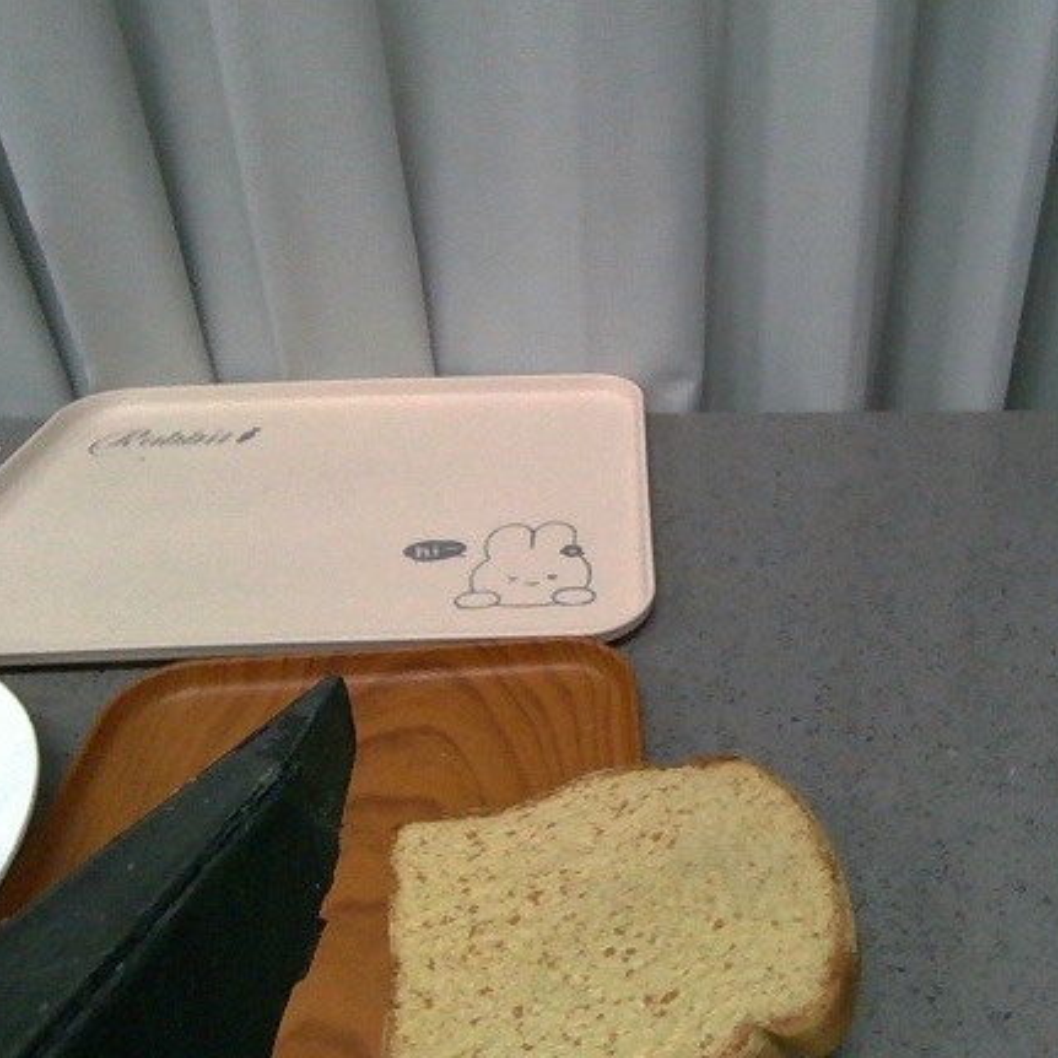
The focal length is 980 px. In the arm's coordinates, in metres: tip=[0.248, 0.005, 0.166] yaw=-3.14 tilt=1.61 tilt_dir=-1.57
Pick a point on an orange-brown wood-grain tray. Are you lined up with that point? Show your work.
Orange-brown wood-grain tray: pixel (467, 727)
Spot straight below the gripper: below the image
Error right in the image ≈ -0.094 m
Error up in the image ≈ 0.228 m
Image right, in the arm's axes = (cos(yaw), sin(yaw)) = (cos(-3.14), sin(-3.14)) = (-1.000, -0.002)
Image up, in the arm's axes = (-sin(yaw), cos(yaw)) = (0.002, -1.000)
Move = error right * image right + error up * image up = -0.094 * (-1.000, -0.002) + 0.228 * (0.002, -1.000) = (0.094, -0.228) m
Goal = tip + move = (0.248, 0.005) + (0.094, -0.228) = (0.342, -0.223) m
Distance to move = sqrt(0.094^2 + (-0.228)^2) = 0.247 m
Lined up (within 0.02 m)? 0.247 >= 0.02, so no
